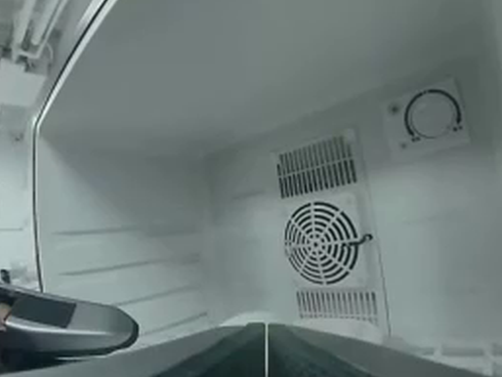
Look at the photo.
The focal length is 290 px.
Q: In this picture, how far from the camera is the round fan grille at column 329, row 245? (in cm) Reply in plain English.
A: Looks like 27.1 cm.
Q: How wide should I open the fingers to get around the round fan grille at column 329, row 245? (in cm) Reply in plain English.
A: I'd put it at 8.2 cm.
